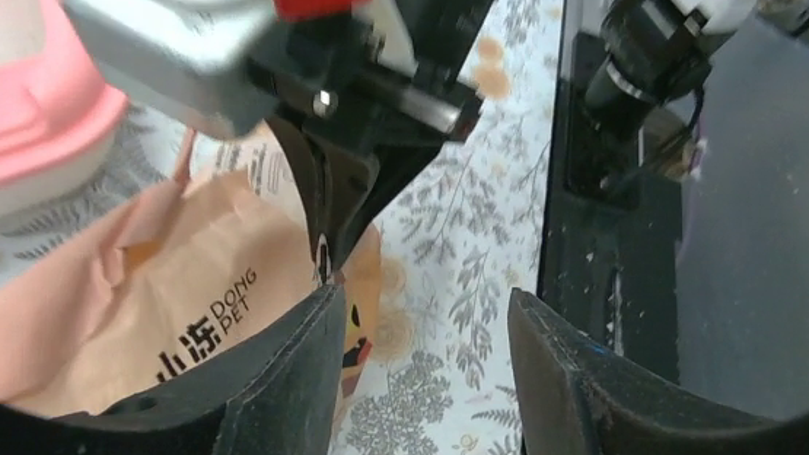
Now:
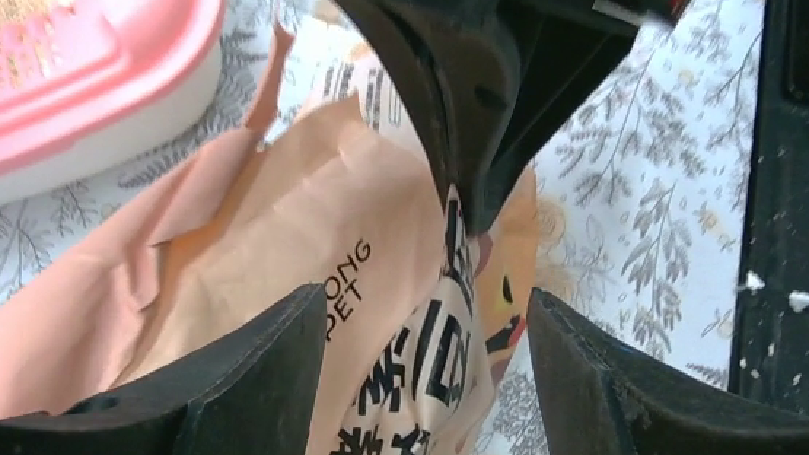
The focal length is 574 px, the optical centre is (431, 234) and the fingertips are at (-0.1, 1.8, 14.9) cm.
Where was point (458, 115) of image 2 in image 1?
[334, 192]
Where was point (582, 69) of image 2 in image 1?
[410, 163]
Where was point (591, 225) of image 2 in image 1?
[425, 279]
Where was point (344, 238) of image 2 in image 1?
[239, 265]
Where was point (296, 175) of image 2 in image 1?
[206, 219]
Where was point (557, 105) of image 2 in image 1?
[393, 185]
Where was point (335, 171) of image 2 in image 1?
[232, 219]
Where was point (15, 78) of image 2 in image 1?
out of view
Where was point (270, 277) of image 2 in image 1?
[190, 284]
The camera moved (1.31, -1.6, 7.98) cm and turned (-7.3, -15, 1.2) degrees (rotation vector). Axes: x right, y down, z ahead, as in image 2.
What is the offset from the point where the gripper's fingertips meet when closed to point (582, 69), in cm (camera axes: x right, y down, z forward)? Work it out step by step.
Same point in image 1: (410, 163)
Lens distortion: small, but the parallax is too slight for a reliable depth
Depth ≈ 16.4 cm
Right of the camera = (x - centre x) × depth / focal length = (582 - 431) × 16.4 / 574 = 4.3 cm
Down from the camera = (y - centre y) × depth / focal length = (69 - 234) × 16.4 / 574 = -4.7 cm
Offset = (right, down, depth) - fingertips = (4.3, -4.7, 16.4) - (-0.1, 1.8, 14.9) = (4.4, -6.5, 1.5) cm
Between the fingers? no
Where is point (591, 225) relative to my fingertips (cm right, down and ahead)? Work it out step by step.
Same point in image 1: (425, 279)
Lens distortion: small
With the camera's turn undone = (425, 279) rotated by (7.3, 15, -1.2) degrees = (579, 204)
Disparity in y = 204 - 225 = -21 px
Pixels from centre = 204 - 234 = -30 px
Depth = (focal length × move down - pixels from centre × move ahead) / disparity = (574 × (-1.6) - (-30) × 7.98) / (-21) = (-918.4 - (-239.4)) / (-21) = -679 / (-21) = 32.3 cm
Right of the camera = (x - centre x) × depth / focal length = (591 - 431) × 32.3 / 574 = 9.0 cm
Down from the camera = (y - centre y) × depth / focal length = (225 - 234) × 32.3 / 574 = -0.5 cm
Offset = (right, down, depth) - fingertips = (9.0, -0.5, 32.3) - (-0.1, 1.8, 14.9) = (9.1, -2.3, 17.4) cm
Between the fingers? no
